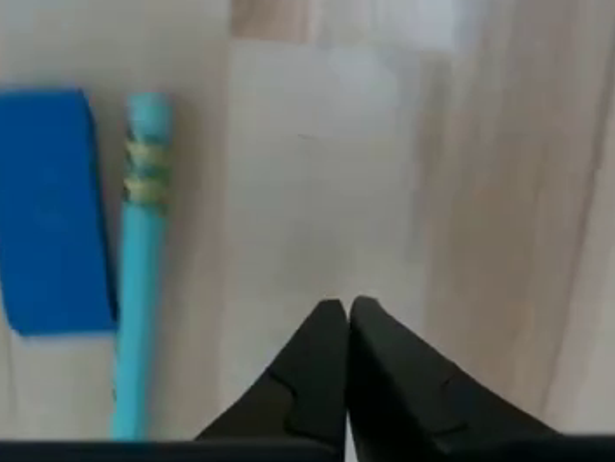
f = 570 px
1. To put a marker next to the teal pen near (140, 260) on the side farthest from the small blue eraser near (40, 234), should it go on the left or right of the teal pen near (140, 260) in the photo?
right
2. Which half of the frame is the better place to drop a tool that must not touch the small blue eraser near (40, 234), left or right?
right
